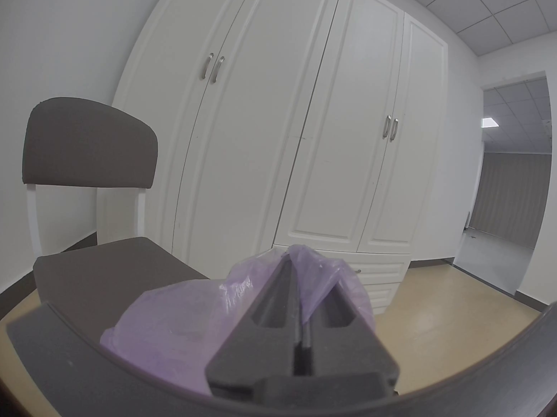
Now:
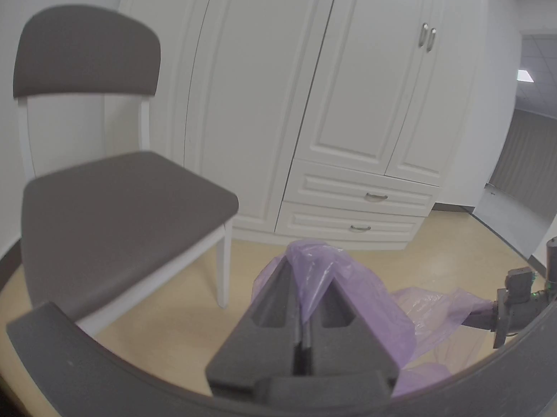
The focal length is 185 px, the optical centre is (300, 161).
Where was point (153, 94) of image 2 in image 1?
[149, 187]
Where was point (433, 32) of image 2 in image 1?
[396, 121]
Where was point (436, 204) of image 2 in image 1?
[413, 263]
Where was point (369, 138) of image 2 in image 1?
[340, 223]
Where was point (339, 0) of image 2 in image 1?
[313, 105]
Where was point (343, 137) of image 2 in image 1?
[317, 224]
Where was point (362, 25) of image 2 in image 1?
[333, 126]
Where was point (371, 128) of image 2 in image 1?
[342, 214]
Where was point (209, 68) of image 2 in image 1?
[199, 163]
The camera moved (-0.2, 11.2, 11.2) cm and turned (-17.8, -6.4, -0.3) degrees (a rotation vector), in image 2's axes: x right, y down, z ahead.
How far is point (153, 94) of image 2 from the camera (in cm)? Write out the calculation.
Same point in image 1: (149, 187)
Lens distortion: too large to triangulate
Depth by eye ≈ 42.3 cm
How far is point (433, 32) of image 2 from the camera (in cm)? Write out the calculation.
Same point in image 1: (396, 121)
Lens distortion: too large to triangulate
Depth by eye ≈ 55.0 cm
